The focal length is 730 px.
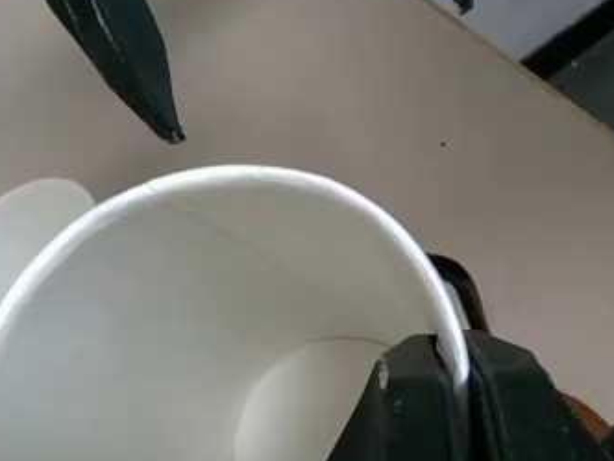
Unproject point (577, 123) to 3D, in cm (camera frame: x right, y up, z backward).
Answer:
(12.5, 5.0, -33.5)

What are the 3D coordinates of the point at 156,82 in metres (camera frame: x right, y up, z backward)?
(-0.034, 0.033, -0.171)

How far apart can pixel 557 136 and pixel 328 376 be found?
0.750 feet

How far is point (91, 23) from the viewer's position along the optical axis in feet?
0.534

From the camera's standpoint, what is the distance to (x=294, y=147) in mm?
386

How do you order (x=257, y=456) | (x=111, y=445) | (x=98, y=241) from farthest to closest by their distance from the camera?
(x=257, y=456)
(x=111, y=445)
(x=98, y=241)

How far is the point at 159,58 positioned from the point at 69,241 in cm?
9.3

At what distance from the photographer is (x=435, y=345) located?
0.084 metres

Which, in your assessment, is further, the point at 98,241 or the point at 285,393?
the point at 285,393

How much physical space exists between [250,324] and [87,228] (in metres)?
0.051

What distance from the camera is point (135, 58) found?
0.168 metres

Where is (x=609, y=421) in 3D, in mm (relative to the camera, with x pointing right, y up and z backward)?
(114, -72, -262)

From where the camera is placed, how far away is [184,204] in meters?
0.097

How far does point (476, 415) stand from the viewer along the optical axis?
0.073 meters

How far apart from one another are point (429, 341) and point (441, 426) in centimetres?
1.9

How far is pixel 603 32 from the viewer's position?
123.0 cm

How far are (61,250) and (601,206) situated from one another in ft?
0.872

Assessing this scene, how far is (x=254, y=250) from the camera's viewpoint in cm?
11.5

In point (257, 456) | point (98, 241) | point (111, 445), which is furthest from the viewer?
point (257, 456)

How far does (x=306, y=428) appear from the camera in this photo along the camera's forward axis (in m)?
0.151

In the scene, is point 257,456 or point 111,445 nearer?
point 111,445

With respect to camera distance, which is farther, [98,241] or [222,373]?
[222,373]
